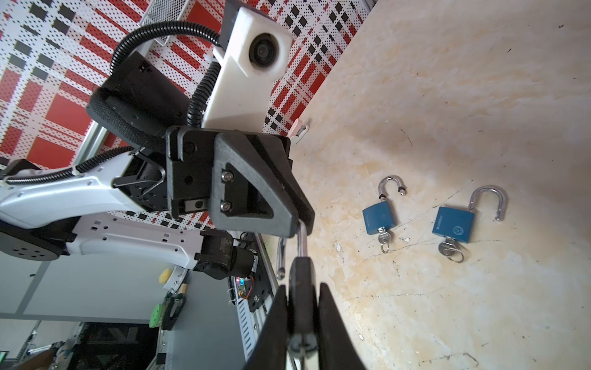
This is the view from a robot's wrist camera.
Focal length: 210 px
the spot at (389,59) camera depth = 47.9 cm
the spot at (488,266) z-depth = 22.8 cm
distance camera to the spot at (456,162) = 29.3 cm
